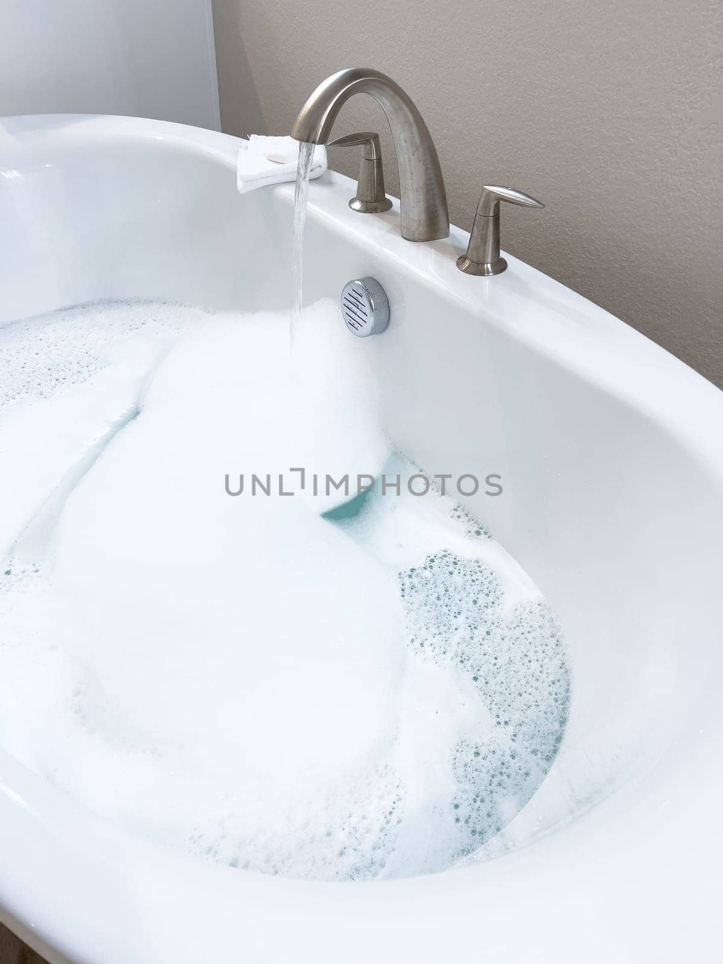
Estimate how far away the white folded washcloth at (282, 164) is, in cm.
126.6
